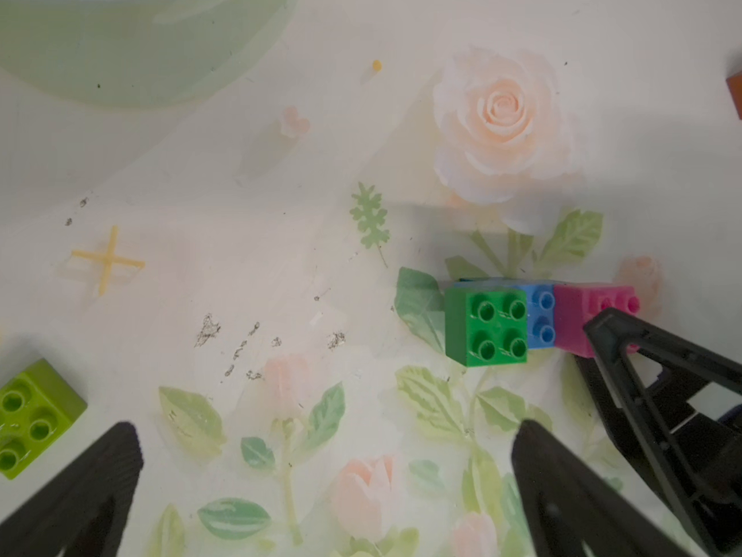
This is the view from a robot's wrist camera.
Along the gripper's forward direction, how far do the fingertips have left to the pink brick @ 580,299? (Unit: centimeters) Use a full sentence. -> The axial distance from the jaws to the pink brick @ 580,299 is 9.6 cm.
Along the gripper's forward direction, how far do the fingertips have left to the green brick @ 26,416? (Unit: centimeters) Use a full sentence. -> The axial distance from the jaws to the green brick @ 26,416 is 5.4 cm.
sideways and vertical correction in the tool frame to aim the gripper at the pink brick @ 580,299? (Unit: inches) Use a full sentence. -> The in-plane displacement from the gripper axis to the pink brick @ 580,299 amounts to 5.0 in to the right and 1.2 in down.
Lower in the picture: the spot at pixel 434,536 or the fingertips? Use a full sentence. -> The spot at pixel 434,536 is lower in the picture.
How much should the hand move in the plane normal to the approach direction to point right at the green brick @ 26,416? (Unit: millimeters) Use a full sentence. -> The sideways and vertical offset from the gripper's axis to the green brick @ 26,416 is 134 mm to the left and 58 mm down.
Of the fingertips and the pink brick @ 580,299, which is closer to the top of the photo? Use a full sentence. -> The pink brick @ 580,299 is nearer the top of the photo than the fingertips.
